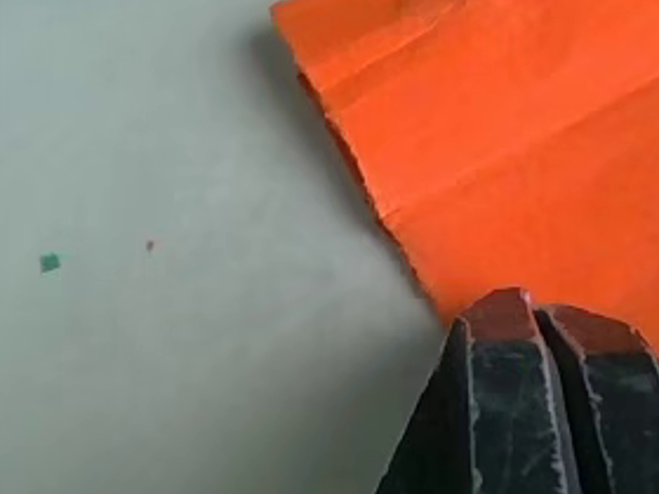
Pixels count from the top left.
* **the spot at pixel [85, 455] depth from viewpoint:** 11.7 centimetres
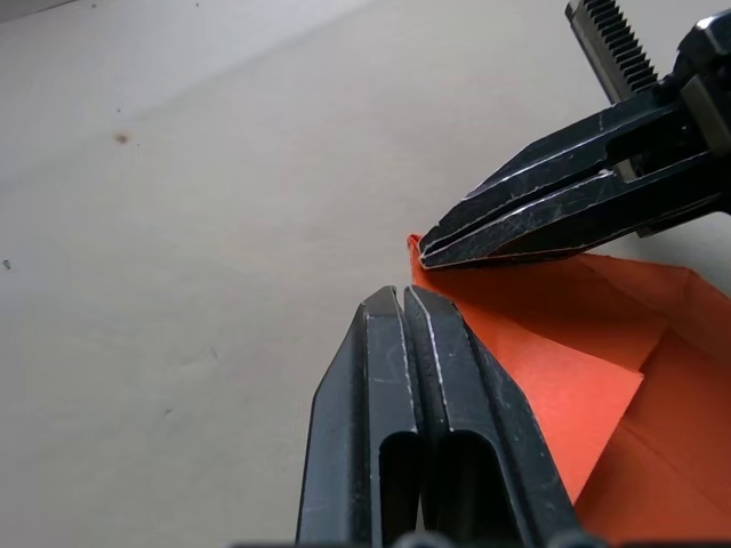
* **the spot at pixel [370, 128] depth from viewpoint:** 16.2 centimetres
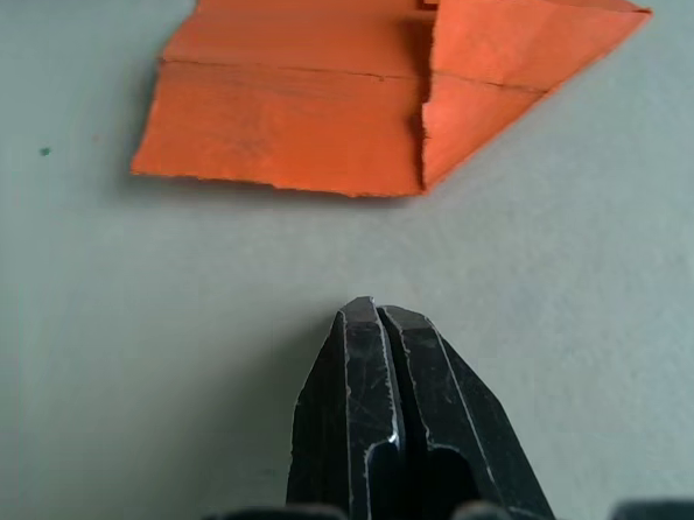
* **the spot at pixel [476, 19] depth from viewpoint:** 13.0 centimetres
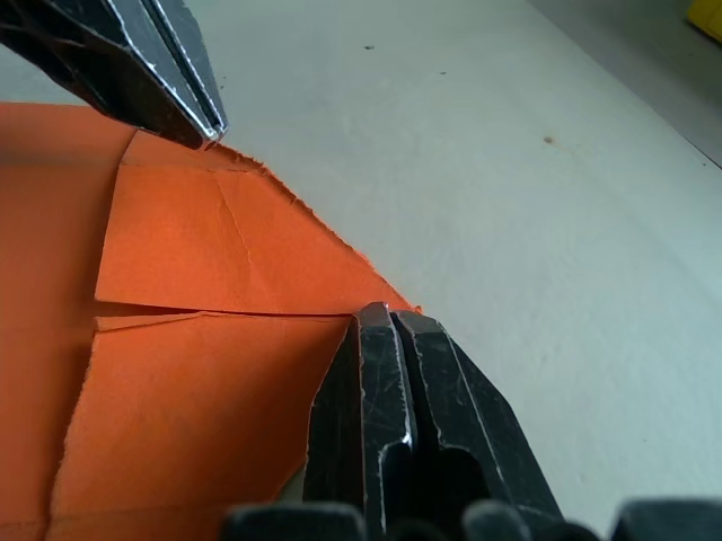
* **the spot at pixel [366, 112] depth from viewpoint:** 15.1 centimetres
